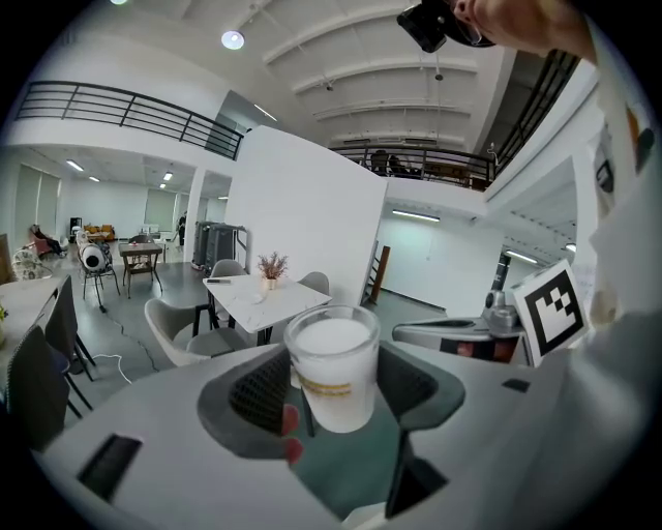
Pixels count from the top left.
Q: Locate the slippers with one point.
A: Can't see any slippers.
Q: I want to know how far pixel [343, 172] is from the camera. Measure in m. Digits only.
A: 2.0
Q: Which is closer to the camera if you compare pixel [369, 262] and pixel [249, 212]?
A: pixel [369, 262]
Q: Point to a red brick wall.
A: Not in frame.
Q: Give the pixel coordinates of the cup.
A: [332, 365]
